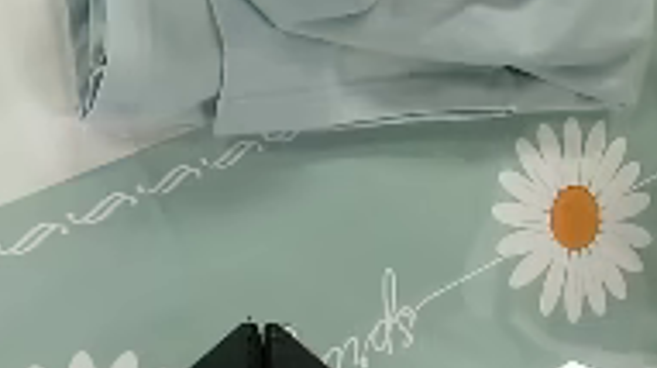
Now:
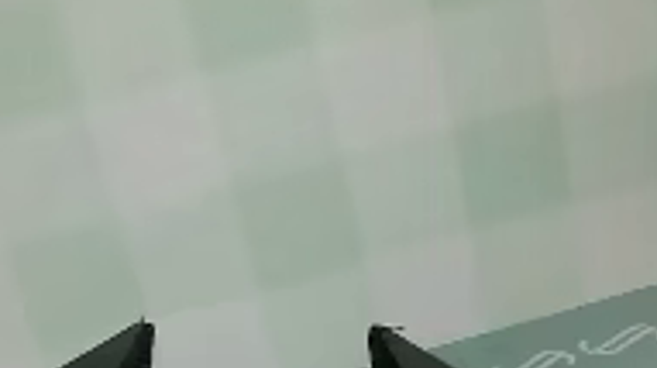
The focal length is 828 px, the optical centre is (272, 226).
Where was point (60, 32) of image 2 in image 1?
out of view
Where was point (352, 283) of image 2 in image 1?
[5, 123]
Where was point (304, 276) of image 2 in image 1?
out of view
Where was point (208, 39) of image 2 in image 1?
out of view
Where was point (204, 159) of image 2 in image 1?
out of view
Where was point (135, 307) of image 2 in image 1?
out of view
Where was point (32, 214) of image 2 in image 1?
out of view
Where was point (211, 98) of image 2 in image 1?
out of view
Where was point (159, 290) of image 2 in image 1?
out of view
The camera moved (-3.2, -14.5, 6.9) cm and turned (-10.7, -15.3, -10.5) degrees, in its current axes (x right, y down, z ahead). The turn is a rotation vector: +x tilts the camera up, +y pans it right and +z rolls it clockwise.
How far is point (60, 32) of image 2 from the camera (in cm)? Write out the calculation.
Same point in image 1: out of view, so can't triangulate
Depth by eye ≈ 26.1 cm
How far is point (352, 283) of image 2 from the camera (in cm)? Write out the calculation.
Same point in image 1: (5, 123)
Lens distortion: small
With the camera's turn undone = (5, 123) rotated by (10.7, 15.3, 10.5) degrees = (265, -59)
Shift in y = -59 - 283 = -342 px
Pixels from centre = -59 - 226 = -285 px
Depth = (focal length * move down - pixels from centre * move ahead) / shift = (828 * (-14.5) - (-285) * 6.9) / (-342) = (-12006 - (-1966.5)) / (-342) = -10039.5 / (-342) = 29.4 cm
